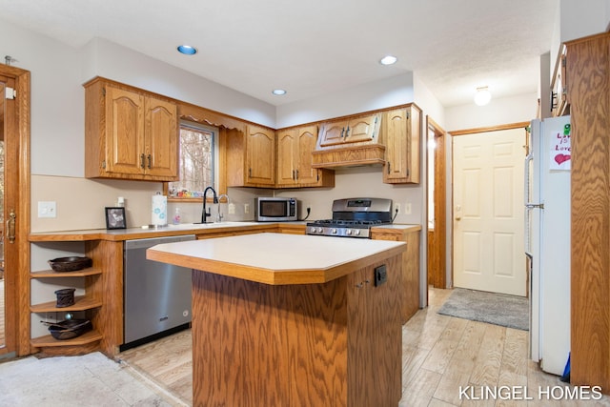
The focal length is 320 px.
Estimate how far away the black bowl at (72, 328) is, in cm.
242.0
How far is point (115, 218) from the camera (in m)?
2.79
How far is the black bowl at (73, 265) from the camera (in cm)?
241.2
